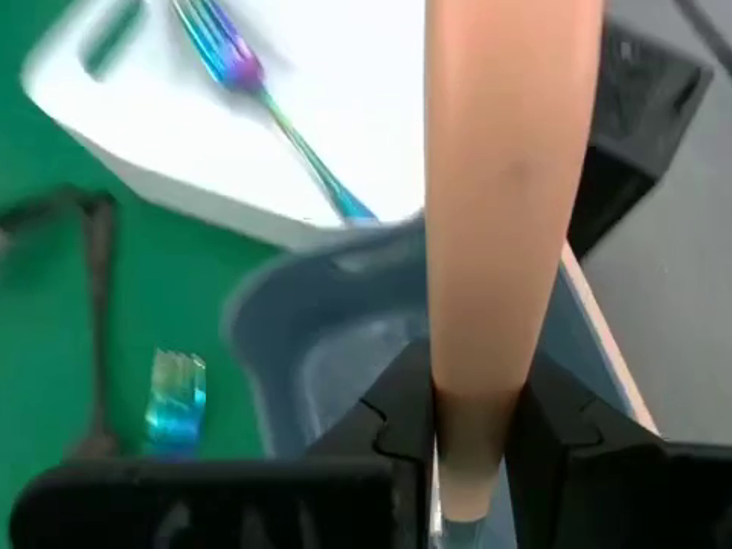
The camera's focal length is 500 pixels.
- How far is point x=583, y=461 from me, looking through this camera?
- ~0.058 m
- How far is point x=197, y=366 from me, looking through this camera?
- ~0.272 m
- How far is the orange-handled utensil near x=500, y=199 from me, looking through this camera?
- ~0.055 m
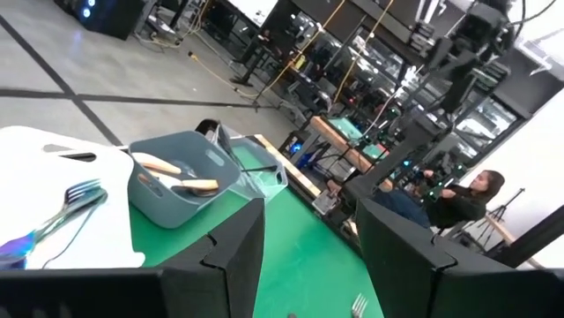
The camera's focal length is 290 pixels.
- How far is point x=508, y=222 from me, looking through this camera?
- ~4.419 m
- How far is point x=136, y=219 from me, looking through this camera?
- ~0.432 m
- How far is point x=55, y=218 from me, looking through this camera?
- ~0.325 m
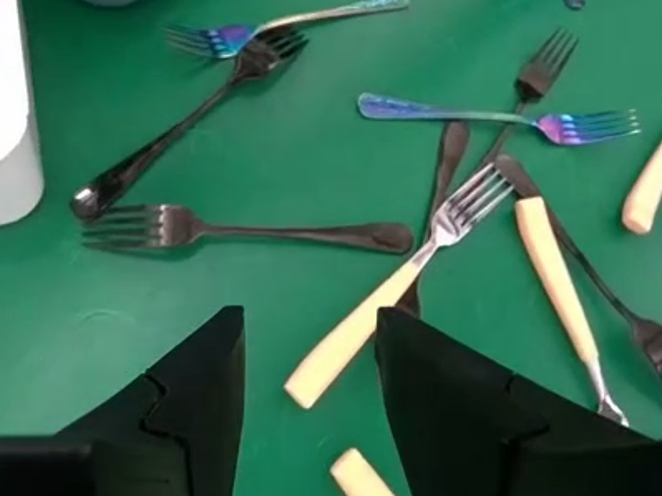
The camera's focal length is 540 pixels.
- How far is point x=559, y=307 from me, looking through this camera?
- ~0.368 m
- How far is point x=156, y=111 from me, looking through this camera?
- ~0.340 m
- How far is the black fork near x=241, y=233 from me, looking through this camera?
- ~0.326 m
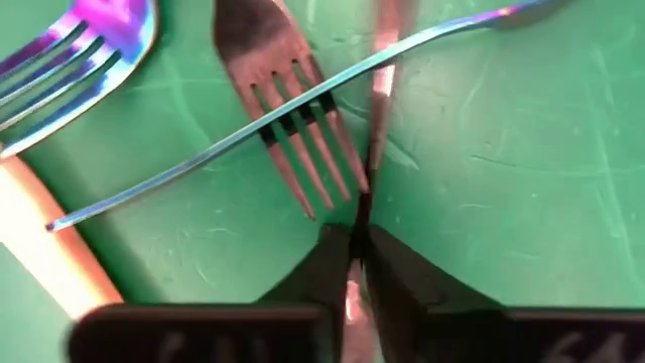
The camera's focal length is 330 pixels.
- How far is the thin dark glossy handle near x=382, y=92 from me, looking through this camera?
- ~0.078 m
- How far is point x=241, y=118 from me, looking through this camera?
- ~0.082 m
- How far is the thin blue handle near x=238, y=137 from me, looking through this camera?
- ~0.083 m
